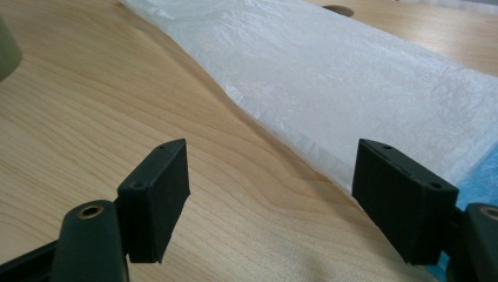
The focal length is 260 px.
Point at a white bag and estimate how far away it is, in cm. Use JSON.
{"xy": [352, 75], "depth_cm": 24.7}
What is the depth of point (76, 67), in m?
0.272
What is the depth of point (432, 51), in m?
0.277
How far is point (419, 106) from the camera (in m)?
0.213
